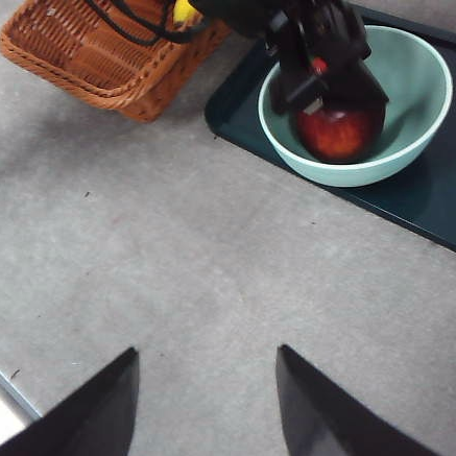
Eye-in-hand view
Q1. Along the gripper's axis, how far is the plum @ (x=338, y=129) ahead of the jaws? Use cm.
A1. About 20.7cm

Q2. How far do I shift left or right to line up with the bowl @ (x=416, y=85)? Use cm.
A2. 14.5cm to the right

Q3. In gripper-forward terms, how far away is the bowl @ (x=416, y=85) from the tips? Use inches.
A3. About 9.4in

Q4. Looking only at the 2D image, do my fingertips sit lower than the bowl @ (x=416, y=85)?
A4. Yes

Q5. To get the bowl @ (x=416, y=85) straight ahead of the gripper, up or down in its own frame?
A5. Up

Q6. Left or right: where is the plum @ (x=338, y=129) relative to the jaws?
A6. Right

